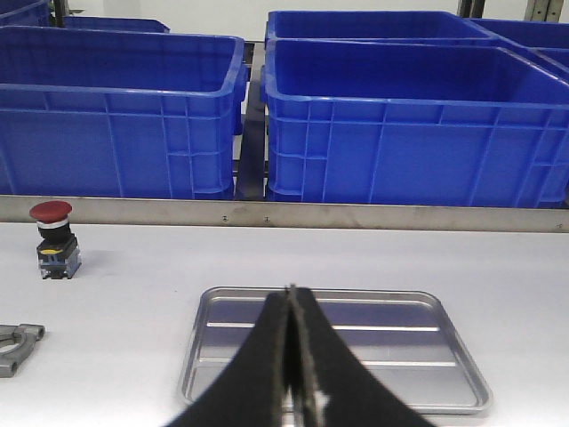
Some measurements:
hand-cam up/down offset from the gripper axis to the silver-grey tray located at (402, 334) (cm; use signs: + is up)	-18.3
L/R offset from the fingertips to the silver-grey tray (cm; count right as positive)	+10.6
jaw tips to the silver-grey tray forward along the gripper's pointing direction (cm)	24.0
